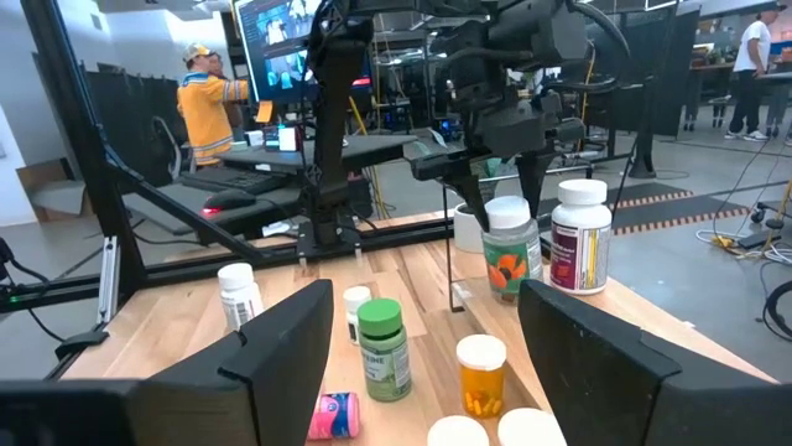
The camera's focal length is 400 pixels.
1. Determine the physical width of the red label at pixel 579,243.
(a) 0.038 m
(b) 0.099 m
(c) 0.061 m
(c) 0.061 m
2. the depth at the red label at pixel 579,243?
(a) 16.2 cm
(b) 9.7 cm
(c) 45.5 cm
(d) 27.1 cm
(c) 45.5 cm
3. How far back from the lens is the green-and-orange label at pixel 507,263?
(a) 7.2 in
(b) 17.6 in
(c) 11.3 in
(b) 17.6 in
